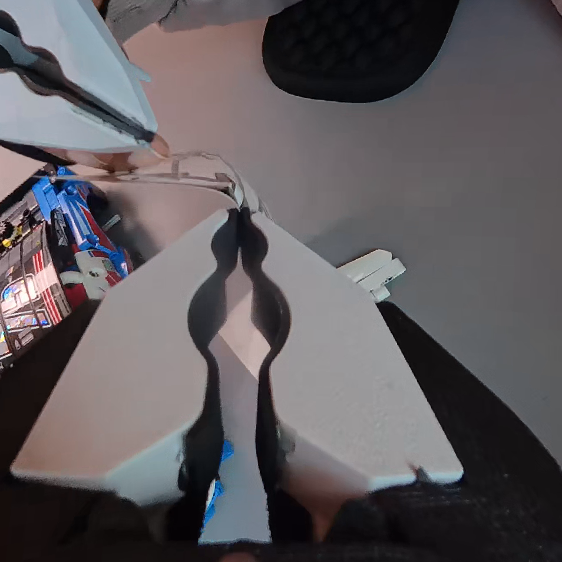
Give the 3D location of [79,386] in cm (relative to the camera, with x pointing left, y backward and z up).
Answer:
(3.3, -7.5, -1.7)

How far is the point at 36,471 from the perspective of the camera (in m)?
0.06

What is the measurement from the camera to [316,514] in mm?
77

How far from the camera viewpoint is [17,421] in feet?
0.23

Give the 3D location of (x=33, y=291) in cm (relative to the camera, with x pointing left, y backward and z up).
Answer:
(15.8, -28.8, -0.6)

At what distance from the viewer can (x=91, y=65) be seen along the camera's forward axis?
13.1 centimetres

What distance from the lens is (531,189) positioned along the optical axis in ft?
0.91

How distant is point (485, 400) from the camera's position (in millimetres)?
80

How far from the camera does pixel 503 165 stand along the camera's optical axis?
285 millimetres

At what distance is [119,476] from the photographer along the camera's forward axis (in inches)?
2.52

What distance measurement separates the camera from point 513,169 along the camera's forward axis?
11.14 inches
